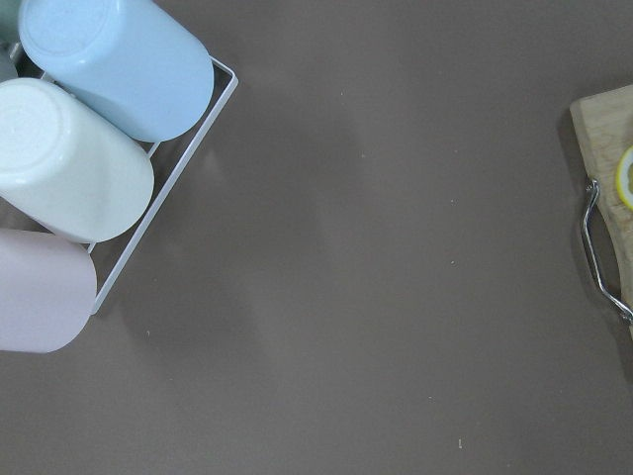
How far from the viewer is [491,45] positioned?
36.2 centimetres

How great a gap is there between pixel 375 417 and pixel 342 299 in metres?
0.10

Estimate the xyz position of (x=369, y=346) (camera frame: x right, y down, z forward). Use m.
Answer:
(0.042, 0.085, 0.368)

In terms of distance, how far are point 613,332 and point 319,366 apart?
23.5cm

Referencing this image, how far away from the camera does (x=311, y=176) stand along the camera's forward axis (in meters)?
0.37

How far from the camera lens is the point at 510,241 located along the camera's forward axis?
0.36 m

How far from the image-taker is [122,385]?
37.3 cm

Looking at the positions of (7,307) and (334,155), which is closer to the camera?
(7,307)

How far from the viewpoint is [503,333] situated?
0.36m

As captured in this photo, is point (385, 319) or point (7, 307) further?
point (385, 319)

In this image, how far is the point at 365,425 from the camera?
1.210 feet

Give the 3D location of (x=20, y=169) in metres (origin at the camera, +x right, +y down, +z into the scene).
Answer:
(-0.136, -0.032, 0.211)

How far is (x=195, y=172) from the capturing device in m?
0.37

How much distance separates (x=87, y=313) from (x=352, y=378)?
0.20 metres

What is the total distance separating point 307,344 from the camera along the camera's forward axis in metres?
0.37

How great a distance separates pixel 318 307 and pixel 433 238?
0.11 metres

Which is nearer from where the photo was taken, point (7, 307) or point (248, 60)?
point (7, 307)

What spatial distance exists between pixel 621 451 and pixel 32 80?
474mm

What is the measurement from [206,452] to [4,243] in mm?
227

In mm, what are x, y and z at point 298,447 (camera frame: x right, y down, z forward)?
(-15, 167, 370)

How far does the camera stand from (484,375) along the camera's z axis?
1.201 feet
